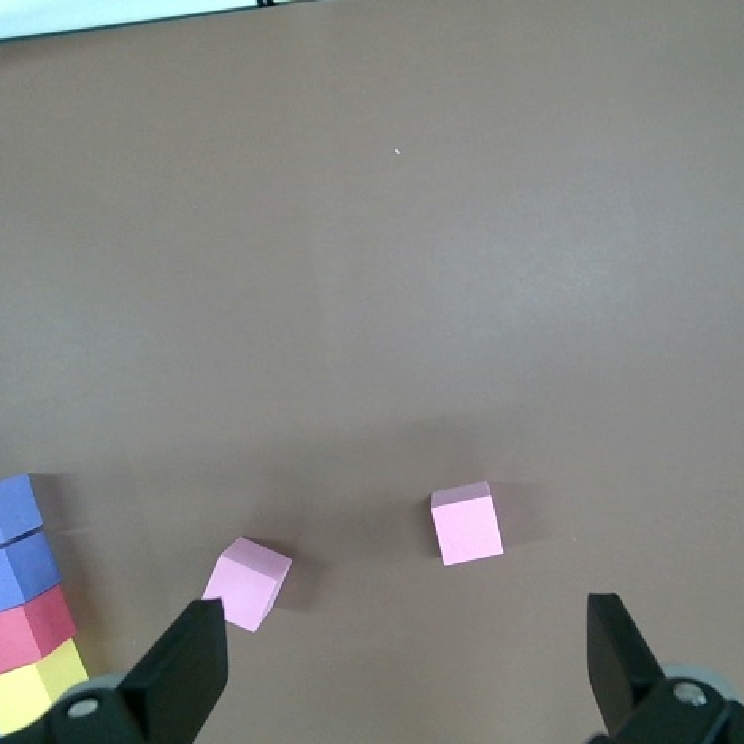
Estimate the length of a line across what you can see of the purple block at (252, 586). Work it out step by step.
Physical size ≈ 6.5 cm
Edges: (215, 570), (274, 596)
Apparent size = √((274 − 215)² + (596 − 570)²) = 64 px
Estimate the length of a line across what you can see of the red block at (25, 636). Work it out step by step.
Physical size ≈ 5.9 cm
Edges: (14, 608), (36, 660)
Apparent size = √((36 − 14)² + (660 − 608)²) = 56 px
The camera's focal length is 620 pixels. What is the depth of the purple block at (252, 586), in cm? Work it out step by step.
Distance = focal length × physical size / apparent size = 620 × 6.5 / 64 = 63.0 cm
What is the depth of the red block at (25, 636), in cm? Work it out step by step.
Distance = focal length × physical size / apparent size = 620 × 5.9 / 56 = 65.3 cm
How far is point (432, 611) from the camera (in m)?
0.67
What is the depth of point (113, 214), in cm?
64.7
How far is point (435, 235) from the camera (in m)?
0.64
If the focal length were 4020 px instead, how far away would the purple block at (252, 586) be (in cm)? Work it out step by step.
Distance = focal length × physical size / apparent size = 4020 × 6.5 / 64 = 408.3 cm
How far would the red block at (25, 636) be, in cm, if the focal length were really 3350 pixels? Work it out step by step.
Distance = focal length × physical size / apparent size = 3350 × 5.9 / 56 = 352.9 cm
